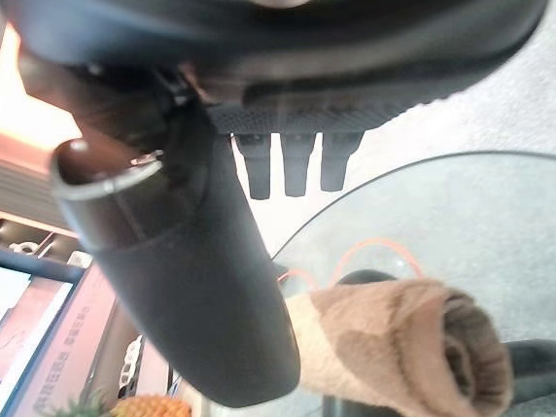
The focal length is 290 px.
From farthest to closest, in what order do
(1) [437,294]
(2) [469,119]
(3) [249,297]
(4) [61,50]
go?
(2) [469,119]
(1) [437,294]
(3) [249,297]
(4) [61,50]

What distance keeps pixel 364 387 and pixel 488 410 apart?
0.057m

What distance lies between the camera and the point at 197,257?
0.197 ft

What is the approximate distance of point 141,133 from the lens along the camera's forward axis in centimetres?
5.3

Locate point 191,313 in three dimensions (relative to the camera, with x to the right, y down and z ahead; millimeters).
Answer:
(-20, 24, 66)

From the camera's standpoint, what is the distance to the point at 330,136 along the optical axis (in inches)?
3.84

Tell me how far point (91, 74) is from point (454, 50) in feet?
0.205

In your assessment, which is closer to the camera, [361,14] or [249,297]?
[361,14]

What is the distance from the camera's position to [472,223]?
523 millimetres

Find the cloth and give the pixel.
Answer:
(401, 351)

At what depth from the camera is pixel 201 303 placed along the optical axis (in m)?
0.065

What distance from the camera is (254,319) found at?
7.3 cm

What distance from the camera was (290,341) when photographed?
0.090 m

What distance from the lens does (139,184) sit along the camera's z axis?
1.95 inches

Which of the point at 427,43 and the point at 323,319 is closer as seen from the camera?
the point at 427,43

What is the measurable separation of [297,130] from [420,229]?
0.620 metres

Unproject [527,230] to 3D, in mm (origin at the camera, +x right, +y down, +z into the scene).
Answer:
(379, 34, 447)

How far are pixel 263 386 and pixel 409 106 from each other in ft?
0.275
